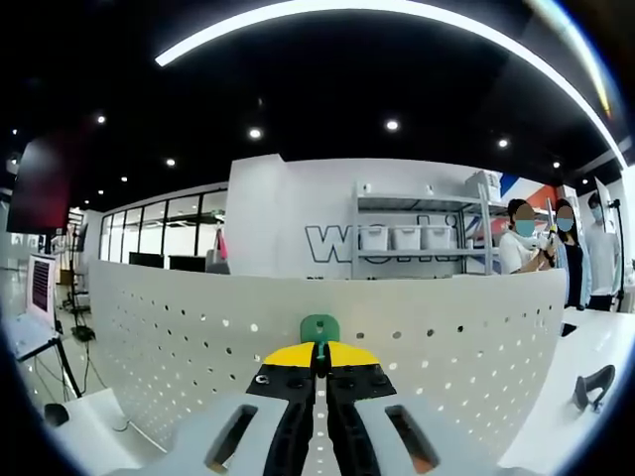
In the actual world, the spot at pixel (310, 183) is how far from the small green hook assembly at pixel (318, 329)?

2.70m

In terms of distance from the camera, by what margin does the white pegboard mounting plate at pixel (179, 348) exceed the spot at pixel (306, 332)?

0.03m

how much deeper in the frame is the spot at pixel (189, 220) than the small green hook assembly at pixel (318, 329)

3.33m

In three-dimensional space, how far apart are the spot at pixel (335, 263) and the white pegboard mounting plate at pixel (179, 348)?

2.41m

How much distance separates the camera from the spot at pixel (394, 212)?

2.51m

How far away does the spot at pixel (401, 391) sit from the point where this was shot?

0.12m

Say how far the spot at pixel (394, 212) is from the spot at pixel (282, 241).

1.47m

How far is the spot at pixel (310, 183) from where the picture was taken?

2.68m

